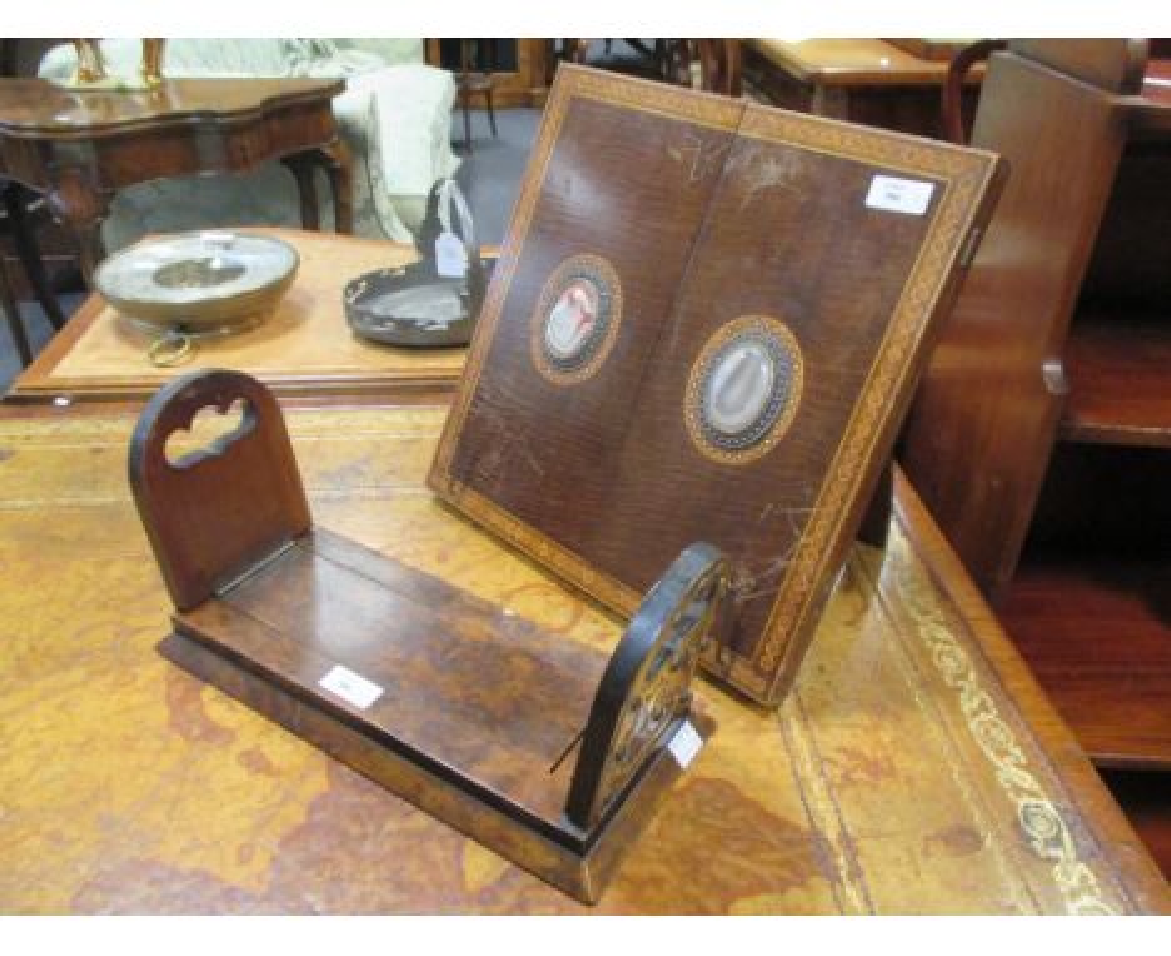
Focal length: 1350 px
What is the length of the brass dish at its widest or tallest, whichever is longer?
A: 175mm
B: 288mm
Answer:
A
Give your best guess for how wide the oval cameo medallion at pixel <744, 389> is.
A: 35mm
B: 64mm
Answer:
B
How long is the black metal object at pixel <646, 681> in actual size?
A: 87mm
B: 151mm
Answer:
B
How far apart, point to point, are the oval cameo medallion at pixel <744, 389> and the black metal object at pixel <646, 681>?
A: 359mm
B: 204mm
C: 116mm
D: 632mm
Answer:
B
